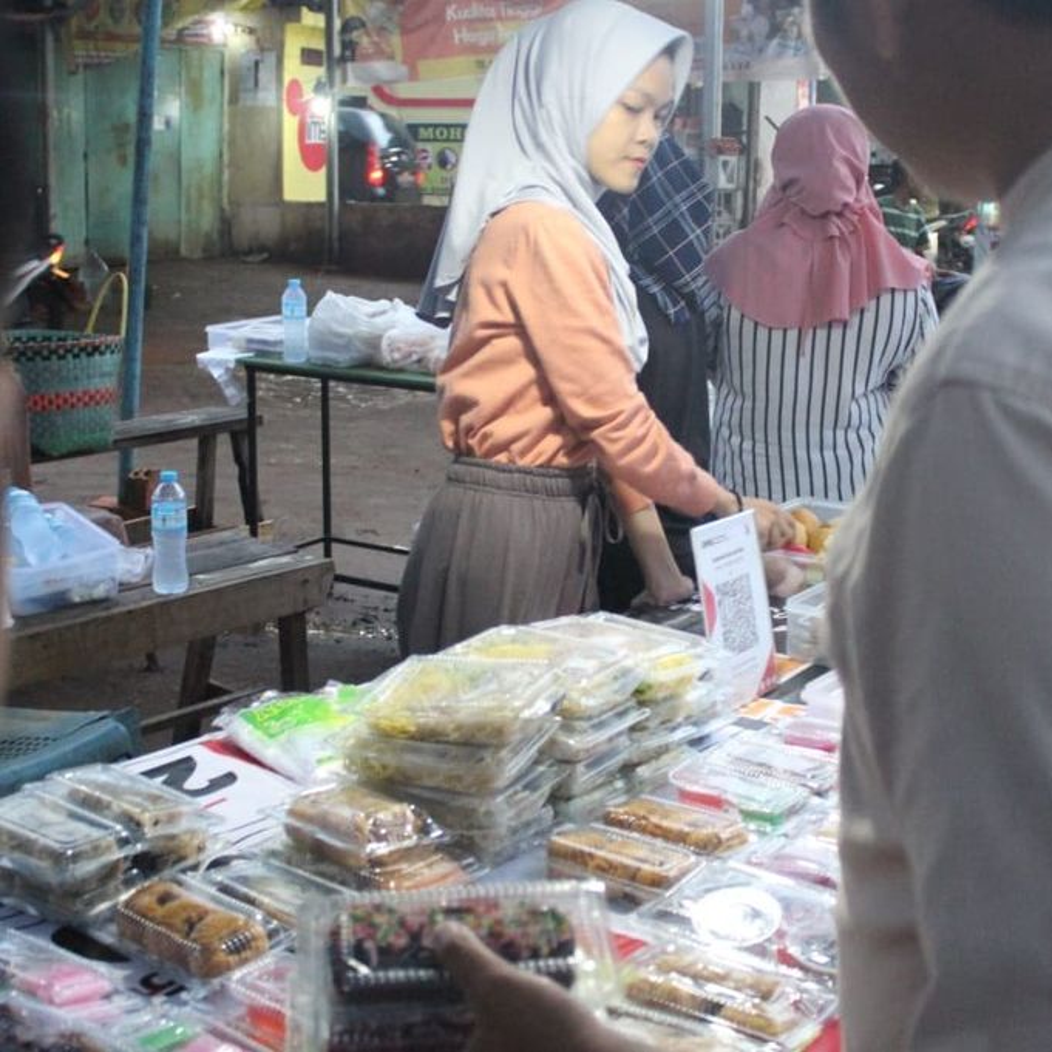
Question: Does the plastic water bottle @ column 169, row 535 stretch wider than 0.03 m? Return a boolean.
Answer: true

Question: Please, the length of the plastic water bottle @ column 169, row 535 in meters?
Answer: 0.2

